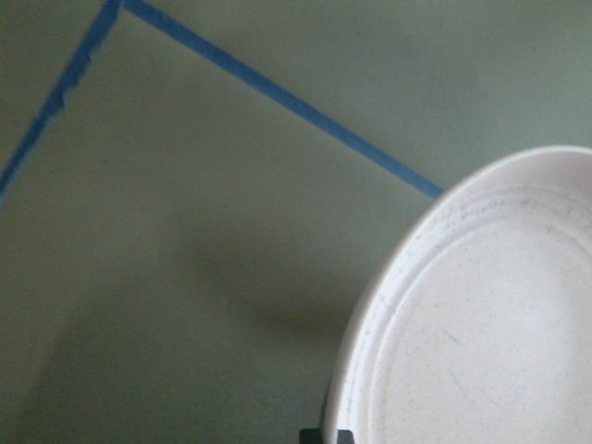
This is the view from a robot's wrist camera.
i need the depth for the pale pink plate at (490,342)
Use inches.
7.9 in or so.
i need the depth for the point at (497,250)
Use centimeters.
Approximately 20.5 cm.
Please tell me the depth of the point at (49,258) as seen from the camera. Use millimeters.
Somewhere near 222 mm.
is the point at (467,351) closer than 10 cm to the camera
no
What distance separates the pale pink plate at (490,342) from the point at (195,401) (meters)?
Close to 0.166 m.
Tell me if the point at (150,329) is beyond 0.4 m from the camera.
no
